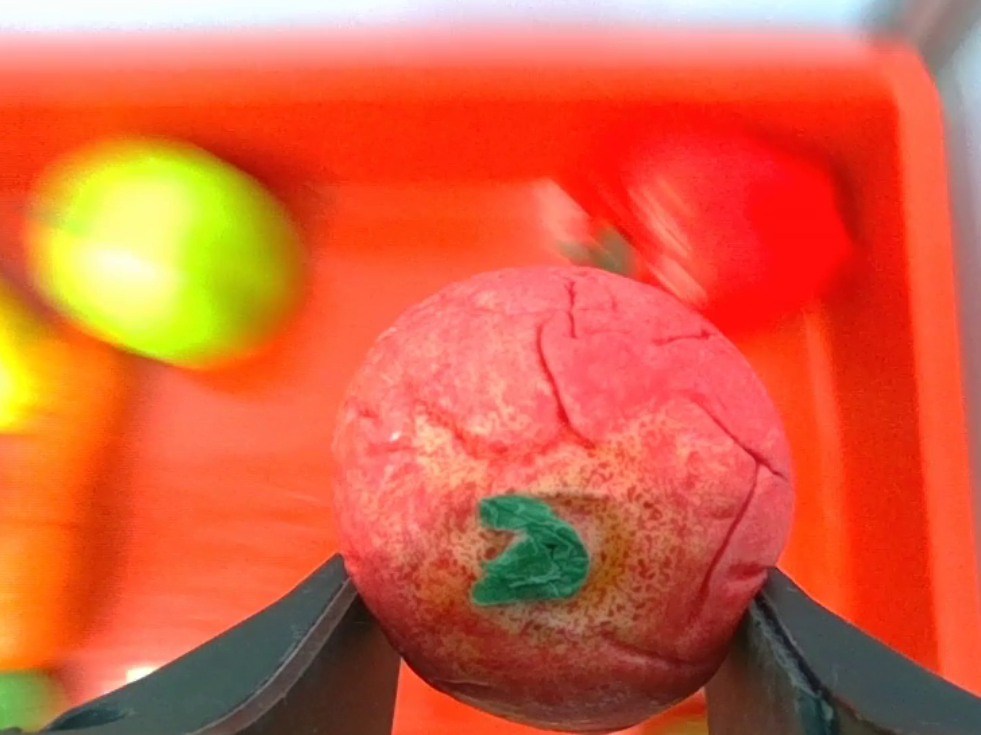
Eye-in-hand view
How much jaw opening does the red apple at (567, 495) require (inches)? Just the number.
2.2

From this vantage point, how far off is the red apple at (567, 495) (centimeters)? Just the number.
9.6

